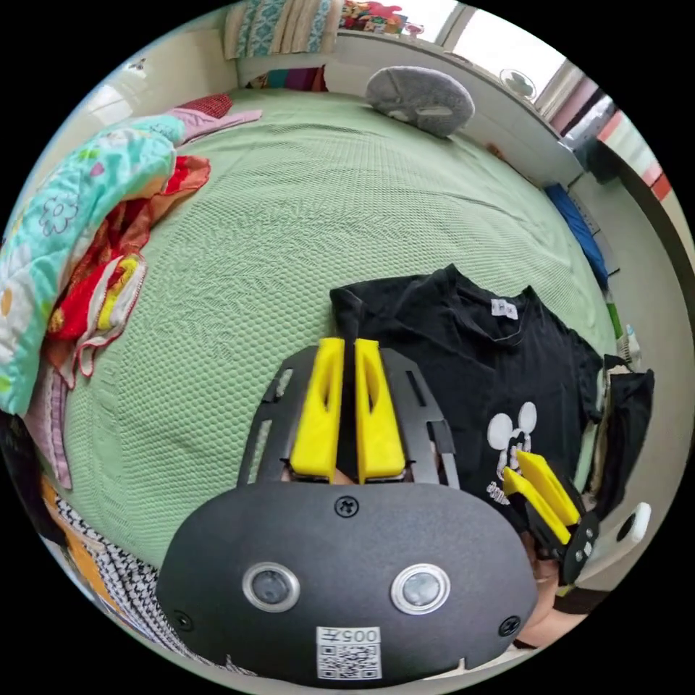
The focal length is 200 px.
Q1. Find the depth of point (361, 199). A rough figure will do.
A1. 26cm

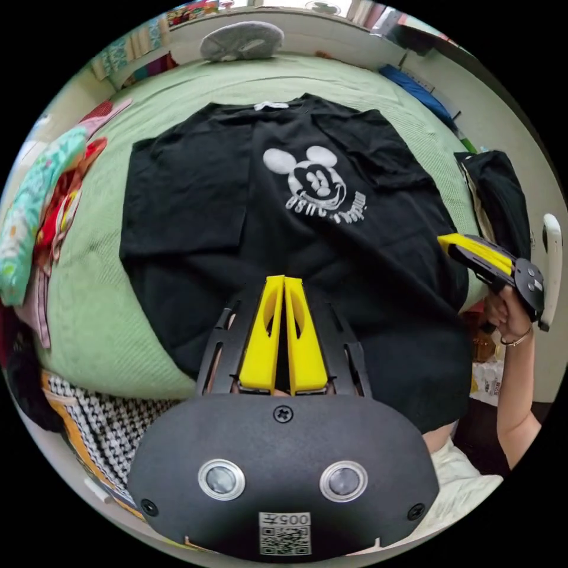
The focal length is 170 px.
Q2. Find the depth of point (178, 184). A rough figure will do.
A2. 18cm

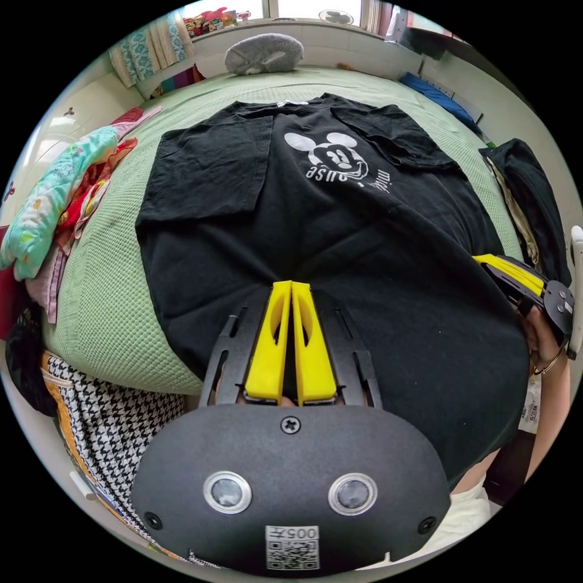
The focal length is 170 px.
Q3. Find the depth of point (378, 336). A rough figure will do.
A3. 15cm

